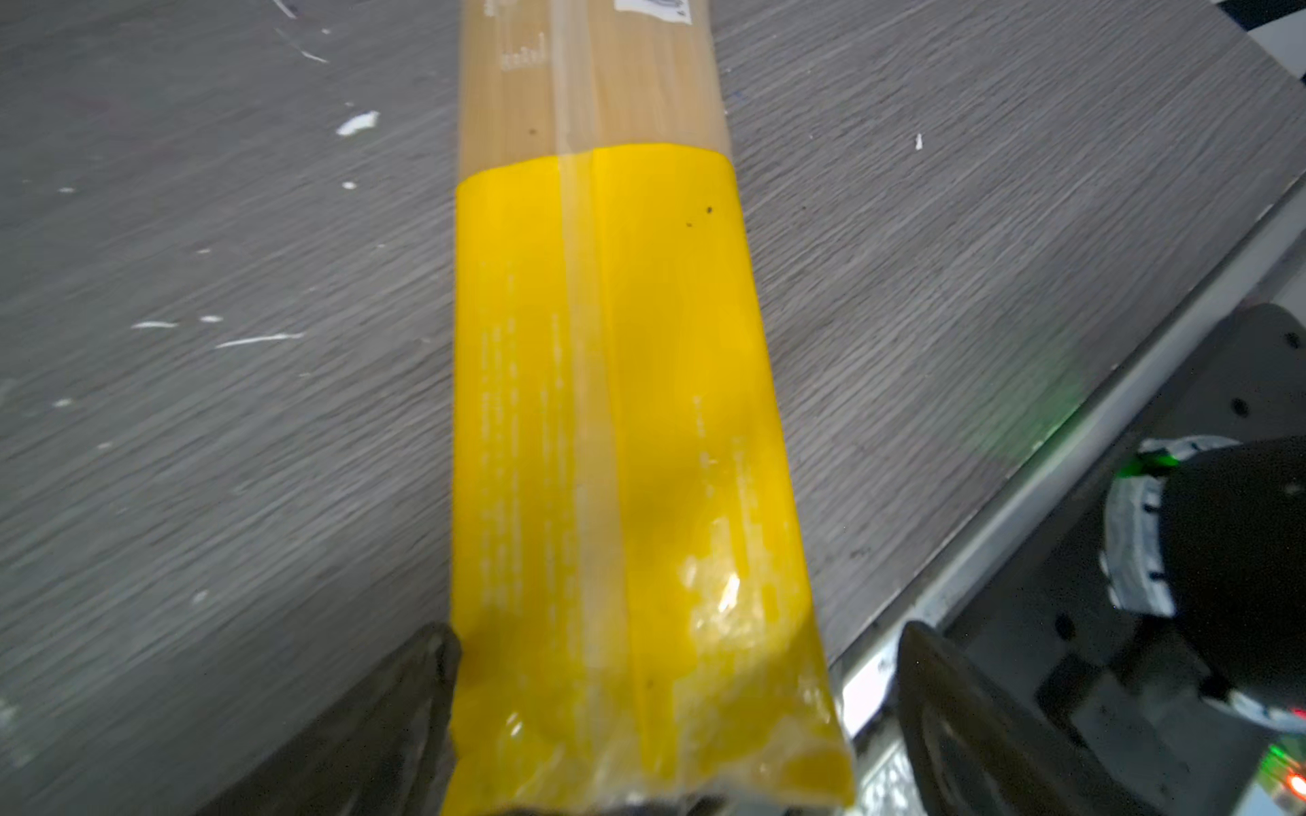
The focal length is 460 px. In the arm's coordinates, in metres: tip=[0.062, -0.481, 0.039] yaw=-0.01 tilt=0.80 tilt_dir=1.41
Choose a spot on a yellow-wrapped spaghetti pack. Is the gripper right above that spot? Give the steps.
Yellow-wrapped spaghetti pack: pixel (641, 675)
Where the gripper would land: (664, 652)
Offset right in the image ≈ -0.005 m
Offset up in the image ≈ -0.004 m
Image right, in the arm's axes = (cos(yaw), sin(yaw)) = (cos(-0.01), sin(-0.01)) = (1.000, -0.010)
Image up, in the arm's axes = (-sin(yaw), cos(yaw)) = (0.010, 1.000)
Move = offset right × image right + offset up × image up = -0.005 × (1.000, -0.010) + (-0.004) × (0.010, 1.000) = (-0.005, -0.004) m
Goal = tip + move = (0.062, -0.481) + (-0.005, -0.004) = (0.057, -0.485) m
Length of the move = √((-0.005)² + (-0.004)²) = 0.006 m
Lined up (within 0.02 m)? 0.006 < 0.02, so yes
